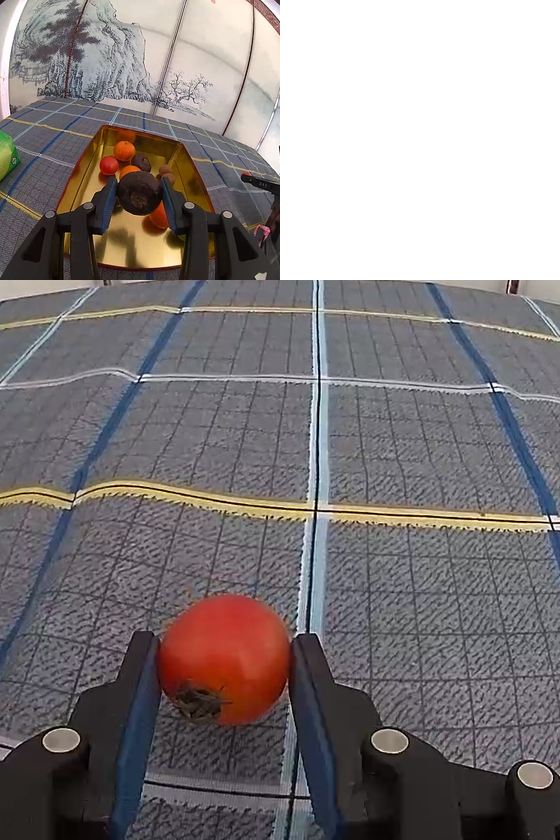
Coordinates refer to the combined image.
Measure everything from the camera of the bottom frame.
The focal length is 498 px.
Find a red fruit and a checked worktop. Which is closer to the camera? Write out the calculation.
Red fruit: at (225, 658), depth ≈ 10.4 cm
Checked worktop: at (382, 455), depth ≈ 21.8 cm
Depths: 10.4 < 21.8
Answer: red fruit
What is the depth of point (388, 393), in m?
0.256
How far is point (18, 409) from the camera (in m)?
0.272
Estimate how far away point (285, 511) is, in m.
0.195
